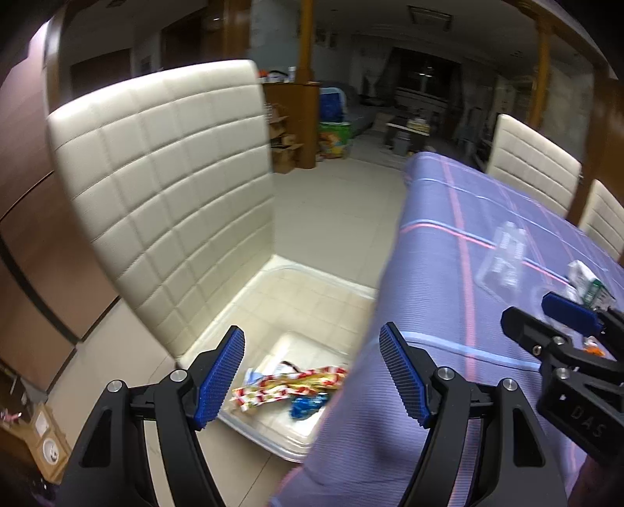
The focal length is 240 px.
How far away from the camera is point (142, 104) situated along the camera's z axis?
8.02 inches

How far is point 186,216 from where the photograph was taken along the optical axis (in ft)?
1.13

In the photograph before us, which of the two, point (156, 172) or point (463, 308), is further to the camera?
point (156, 172)

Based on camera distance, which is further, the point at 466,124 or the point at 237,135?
the point at 466,124

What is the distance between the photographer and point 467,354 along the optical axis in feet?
0.48

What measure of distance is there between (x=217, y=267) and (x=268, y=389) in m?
0.26

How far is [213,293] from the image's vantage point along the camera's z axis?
471 mm

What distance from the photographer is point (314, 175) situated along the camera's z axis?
2112 millimetres

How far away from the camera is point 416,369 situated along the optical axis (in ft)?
0.25

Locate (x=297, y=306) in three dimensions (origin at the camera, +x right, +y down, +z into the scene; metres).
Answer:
(-0.030, 0.086, 0.489)

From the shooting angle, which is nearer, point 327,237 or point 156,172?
point 156,172

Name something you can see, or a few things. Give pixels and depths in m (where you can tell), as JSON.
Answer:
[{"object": "clear plastic bin", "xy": [331, 281]}, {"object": "red-and-gold checkered wrapper", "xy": [289, 386], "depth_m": 0.359}]

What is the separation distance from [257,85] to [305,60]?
186.7 cm

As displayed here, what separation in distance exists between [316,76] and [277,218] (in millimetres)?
3217

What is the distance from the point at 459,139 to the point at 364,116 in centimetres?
237.2

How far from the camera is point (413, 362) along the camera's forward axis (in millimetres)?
80

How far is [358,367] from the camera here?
0.18 m

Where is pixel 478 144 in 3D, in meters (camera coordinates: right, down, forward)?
(3.053, -2.218, 3.201)
